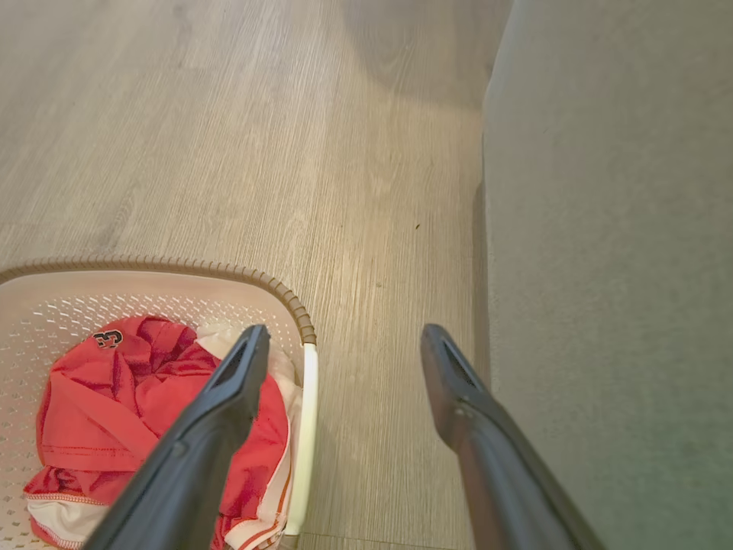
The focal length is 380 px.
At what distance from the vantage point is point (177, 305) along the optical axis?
310 mm

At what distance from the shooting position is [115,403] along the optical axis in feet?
0.97

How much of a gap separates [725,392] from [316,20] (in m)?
0.75

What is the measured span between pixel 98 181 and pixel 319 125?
1.063ft

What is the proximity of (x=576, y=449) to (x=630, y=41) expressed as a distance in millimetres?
198

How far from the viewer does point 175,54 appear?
61.1 centimetres

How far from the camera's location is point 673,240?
14.9 cm

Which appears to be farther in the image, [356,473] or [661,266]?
[356,473]

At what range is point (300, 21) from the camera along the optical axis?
0.65 meters

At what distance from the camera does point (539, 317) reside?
0.24 m

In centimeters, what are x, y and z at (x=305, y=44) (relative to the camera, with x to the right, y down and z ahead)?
(-10.3, -39.0, 62.2)

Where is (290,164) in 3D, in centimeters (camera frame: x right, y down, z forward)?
(-10.6, -15.3, 51.1)

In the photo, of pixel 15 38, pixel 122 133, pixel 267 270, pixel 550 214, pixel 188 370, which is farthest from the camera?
pixel 15 38

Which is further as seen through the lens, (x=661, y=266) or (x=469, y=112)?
(x=469, y=112)

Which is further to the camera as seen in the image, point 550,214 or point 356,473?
point 356,473

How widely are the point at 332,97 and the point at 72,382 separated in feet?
1.62

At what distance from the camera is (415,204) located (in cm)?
48.9

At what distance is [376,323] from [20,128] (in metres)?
0.64

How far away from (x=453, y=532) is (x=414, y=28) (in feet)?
2.37

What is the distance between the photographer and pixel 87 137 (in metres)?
0.53

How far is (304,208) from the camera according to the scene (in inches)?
18.97

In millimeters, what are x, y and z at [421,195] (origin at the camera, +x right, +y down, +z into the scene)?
(71, -103, 495)

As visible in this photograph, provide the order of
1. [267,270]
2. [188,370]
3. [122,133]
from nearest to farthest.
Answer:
[188,370], [267,270], [122,133]
